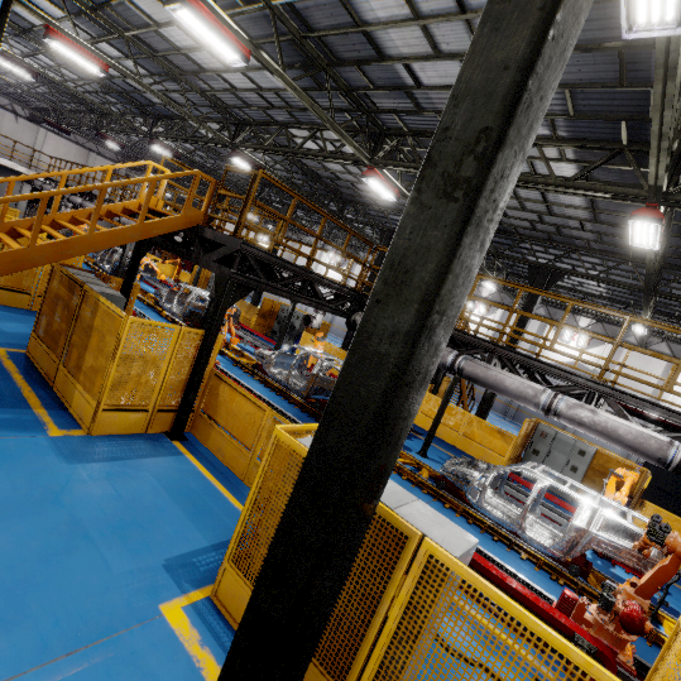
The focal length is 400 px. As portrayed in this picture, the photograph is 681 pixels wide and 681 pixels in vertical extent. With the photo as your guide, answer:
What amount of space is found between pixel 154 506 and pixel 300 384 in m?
8.67

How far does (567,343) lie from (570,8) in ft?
100

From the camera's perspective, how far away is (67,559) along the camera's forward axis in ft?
14.9

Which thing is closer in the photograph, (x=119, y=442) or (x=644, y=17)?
(x=644, y=17)

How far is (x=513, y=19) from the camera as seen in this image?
87.1 inches

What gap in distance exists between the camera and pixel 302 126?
14814 mm

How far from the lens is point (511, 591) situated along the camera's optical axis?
6.27m

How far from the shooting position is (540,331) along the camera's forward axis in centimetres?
3010

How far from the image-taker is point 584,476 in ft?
49.7

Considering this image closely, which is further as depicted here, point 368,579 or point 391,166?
point 391,166

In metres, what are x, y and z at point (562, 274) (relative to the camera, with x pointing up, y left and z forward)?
(2.56, -8.83, 15.94)

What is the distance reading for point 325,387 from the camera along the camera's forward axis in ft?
41.2

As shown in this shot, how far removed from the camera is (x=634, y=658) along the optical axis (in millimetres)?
6089

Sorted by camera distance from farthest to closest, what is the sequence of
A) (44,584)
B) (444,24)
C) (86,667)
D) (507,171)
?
(444,24) > (44,584) > (86,667) > (507,171)

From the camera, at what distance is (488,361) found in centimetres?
864

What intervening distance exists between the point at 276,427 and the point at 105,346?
14.8 feet

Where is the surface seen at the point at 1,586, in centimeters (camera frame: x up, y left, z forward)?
(-244, 334, 397)

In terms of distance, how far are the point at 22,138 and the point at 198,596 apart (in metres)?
44.9

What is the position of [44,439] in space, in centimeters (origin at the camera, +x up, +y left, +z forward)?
(-161, 477, 659)

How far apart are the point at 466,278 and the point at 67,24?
19280mm

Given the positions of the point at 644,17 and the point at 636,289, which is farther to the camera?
the point at 636,289

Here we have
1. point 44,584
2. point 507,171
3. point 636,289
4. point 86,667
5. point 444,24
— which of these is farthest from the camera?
point 636,289

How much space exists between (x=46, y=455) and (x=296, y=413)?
283 inches
